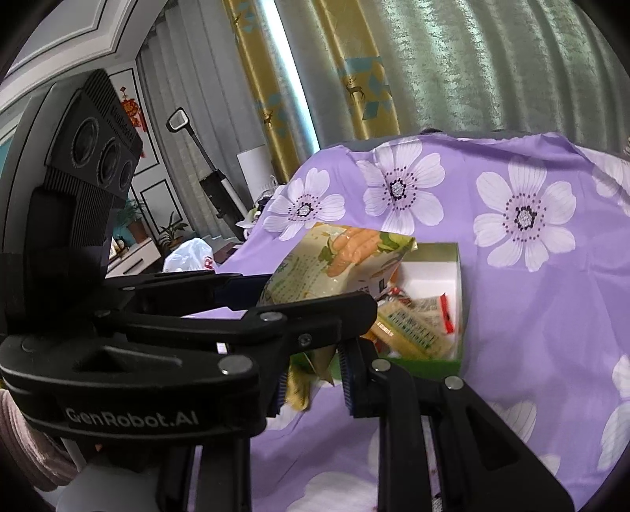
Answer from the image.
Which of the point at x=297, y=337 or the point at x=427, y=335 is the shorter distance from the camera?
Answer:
the point at x=297, y=337
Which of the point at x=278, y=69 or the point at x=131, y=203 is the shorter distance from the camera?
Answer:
the point at x=278, y=69
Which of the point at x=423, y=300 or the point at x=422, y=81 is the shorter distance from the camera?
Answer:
the point at x=423, y=300
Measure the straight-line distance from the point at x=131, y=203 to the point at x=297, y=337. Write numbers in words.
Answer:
two hundred forty-five centimetres
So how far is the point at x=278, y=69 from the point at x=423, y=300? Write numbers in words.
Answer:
one hundred fourteen centimetres
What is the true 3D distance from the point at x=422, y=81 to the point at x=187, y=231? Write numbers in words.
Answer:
two hundred forty centimetres
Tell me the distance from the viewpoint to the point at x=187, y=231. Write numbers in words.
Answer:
two hundred twenty-seven centimetres
